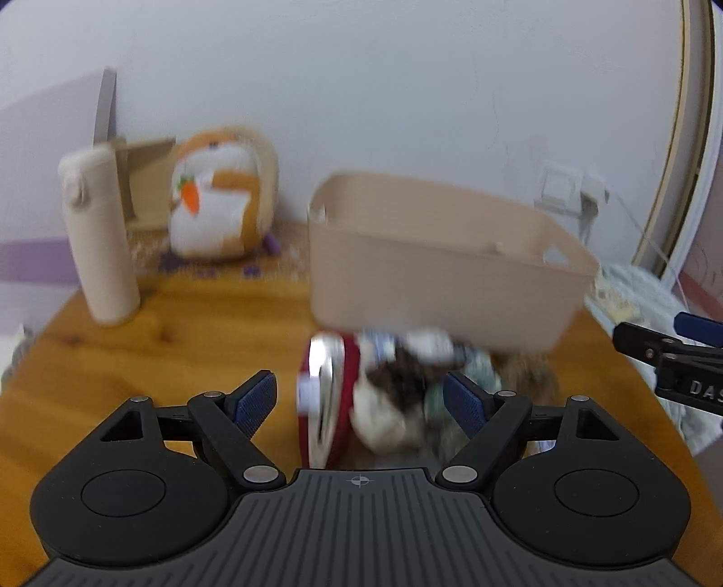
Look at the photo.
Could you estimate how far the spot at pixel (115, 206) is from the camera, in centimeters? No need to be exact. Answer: 24 cm
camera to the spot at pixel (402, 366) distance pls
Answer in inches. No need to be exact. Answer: 8 in
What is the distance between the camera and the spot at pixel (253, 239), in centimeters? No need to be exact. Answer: 38 cm
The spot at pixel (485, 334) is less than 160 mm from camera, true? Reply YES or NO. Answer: NO
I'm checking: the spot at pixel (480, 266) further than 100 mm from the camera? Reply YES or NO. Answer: YES
